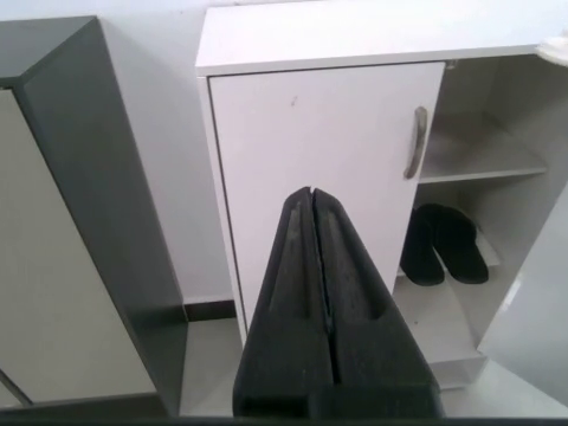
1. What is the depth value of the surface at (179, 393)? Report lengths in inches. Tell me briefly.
Somewhere near 32.1 in.
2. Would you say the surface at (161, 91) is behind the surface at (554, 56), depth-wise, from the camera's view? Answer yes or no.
yes
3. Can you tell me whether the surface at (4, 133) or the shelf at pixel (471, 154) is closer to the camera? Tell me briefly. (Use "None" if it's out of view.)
Going with the surface at (4, 133).
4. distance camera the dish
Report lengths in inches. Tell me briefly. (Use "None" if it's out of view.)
None
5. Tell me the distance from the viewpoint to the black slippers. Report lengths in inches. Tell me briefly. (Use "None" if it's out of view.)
Roughly 26.8 in from the viewpoint.
